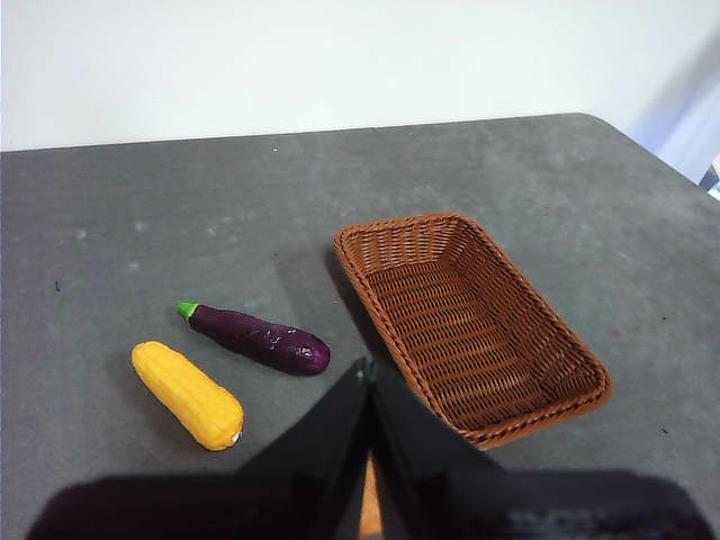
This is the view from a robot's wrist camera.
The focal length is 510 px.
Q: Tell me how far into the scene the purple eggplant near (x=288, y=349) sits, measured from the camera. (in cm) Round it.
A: 49 cm.
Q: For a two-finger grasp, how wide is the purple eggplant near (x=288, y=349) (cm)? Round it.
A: 4 cm.
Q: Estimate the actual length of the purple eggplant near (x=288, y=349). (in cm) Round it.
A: 16 cm.
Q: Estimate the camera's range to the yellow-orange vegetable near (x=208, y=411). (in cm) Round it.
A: 42 cm.
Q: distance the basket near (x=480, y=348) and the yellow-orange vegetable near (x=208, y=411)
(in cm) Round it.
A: 30 cm.
